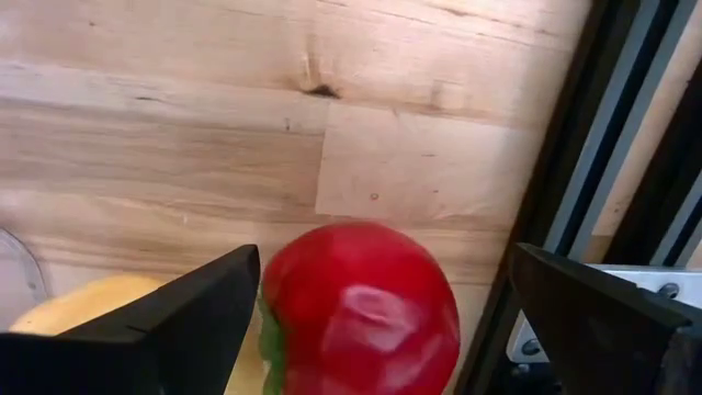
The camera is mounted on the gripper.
(1) to get to the black frame rail located at column 632, row 32, which way does the gripper go and how far on each axis
Solution: Right 3.1 inches, up 2.6 inches, forward 1.2 inches
